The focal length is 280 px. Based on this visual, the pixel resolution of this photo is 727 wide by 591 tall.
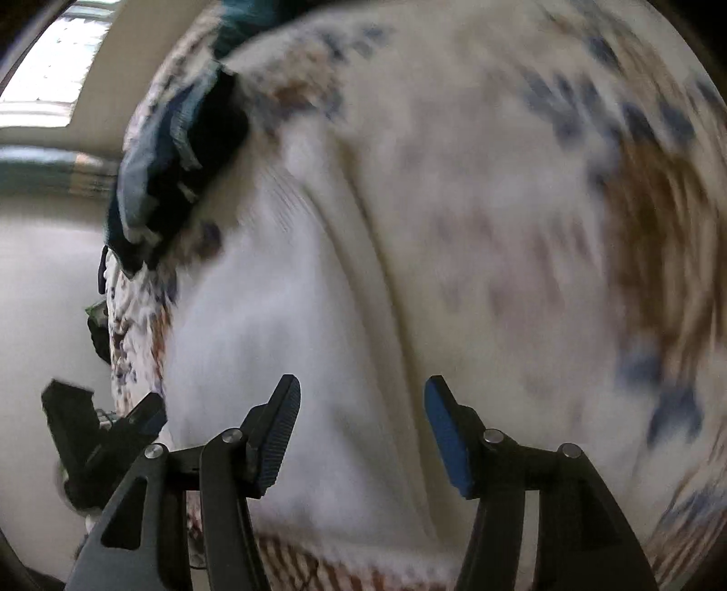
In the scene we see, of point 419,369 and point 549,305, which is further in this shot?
point 419,369

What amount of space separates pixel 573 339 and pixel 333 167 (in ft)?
0.71

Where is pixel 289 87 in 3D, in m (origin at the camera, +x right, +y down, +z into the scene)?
(-0.091, -0.265, 0.252)

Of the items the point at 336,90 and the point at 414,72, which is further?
the point at 336,90

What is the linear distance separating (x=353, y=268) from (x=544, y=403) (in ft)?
0.50

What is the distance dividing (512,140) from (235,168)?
301 millimetres

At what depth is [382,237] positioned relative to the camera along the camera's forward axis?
7.22 inches

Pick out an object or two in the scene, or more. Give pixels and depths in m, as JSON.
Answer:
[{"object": "floral cover", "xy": [523, 218], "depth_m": 0.138}]

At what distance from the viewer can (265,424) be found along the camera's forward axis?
0.270 feet

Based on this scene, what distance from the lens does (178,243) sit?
357 millimetres

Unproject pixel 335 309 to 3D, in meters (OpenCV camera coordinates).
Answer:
(-0.020, 0.002, 0.190)

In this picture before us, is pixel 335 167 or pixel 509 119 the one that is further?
pixel 335 167

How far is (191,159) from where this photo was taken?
0.828 ft

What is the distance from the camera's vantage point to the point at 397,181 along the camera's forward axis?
180 mm

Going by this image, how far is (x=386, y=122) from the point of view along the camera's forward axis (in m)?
0.19

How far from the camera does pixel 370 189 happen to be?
0.19 metres

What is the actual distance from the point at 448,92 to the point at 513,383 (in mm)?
216

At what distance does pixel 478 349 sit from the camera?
0.15 meters
